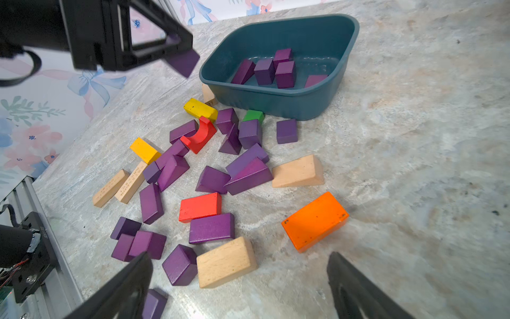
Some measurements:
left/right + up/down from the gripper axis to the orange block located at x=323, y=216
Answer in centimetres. 8.9 cm to the right, then 5.7 cm down
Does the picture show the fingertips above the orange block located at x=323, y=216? no
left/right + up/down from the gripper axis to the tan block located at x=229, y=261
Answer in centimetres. 1.8 cm to the left, then 10.9 cm down
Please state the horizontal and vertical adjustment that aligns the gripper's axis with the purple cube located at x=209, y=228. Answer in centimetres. 5.0 cm to the left, then 11.0 cm down
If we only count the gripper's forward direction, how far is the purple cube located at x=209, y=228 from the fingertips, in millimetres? 126 mm
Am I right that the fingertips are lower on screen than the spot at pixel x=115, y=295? no
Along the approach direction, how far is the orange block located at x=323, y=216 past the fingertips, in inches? 3.6 in
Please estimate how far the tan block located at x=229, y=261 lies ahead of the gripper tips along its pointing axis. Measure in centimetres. 7.7 cm
